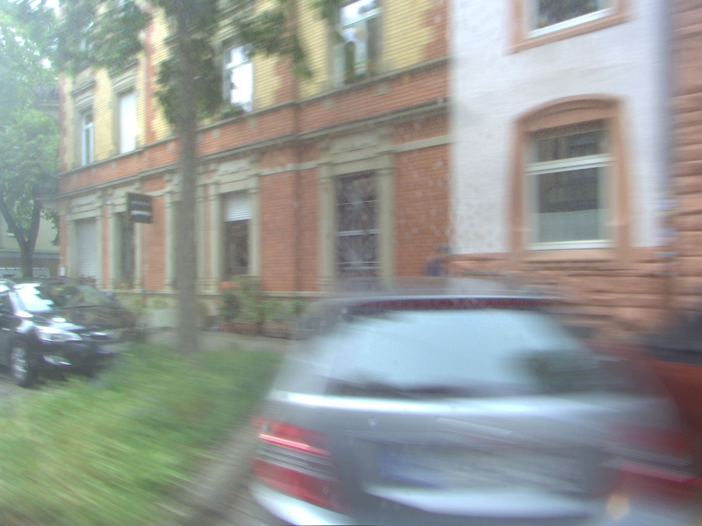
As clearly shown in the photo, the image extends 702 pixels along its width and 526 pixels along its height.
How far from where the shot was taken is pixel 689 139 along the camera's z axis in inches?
235

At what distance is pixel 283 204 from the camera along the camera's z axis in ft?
32.1

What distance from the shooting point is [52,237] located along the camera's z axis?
34.2 metres

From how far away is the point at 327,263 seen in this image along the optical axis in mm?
9217

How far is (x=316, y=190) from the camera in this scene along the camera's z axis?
31.0 feet

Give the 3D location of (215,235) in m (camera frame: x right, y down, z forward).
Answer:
(-3.49, -0.67, 10.93)

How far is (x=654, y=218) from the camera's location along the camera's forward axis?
6.33 m

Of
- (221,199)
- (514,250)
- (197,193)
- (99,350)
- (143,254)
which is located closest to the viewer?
(197,193)

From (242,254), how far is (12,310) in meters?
17.2

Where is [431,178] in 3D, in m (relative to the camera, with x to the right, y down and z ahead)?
(1.48, -1.51, 8.06)

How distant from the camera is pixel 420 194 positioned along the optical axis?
819cm

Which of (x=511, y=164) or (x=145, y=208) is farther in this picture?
(x=145, y=208)

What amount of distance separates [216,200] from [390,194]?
491cm

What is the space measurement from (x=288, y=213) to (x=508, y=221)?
4.70 metres

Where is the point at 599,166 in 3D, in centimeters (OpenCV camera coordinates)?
(386, -144, 694)

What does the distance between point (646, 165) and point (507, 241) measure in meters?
2.11

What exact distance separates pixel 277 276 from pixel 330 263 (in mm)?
1429

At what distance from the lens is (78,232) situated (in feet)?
50.5

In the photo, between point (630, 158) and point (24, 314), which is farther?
point (630, 158)

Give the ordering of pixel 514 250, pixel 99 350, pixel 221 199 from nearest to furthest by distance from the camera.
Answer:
1. pixel 99 350
2. pixel 514 250
3. pixel 221 199

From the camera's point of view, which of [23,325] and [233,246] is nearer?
[23,325]

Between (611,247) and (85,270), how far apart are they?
52.6 ft

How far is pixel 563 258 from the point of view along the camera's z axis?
6.93 m
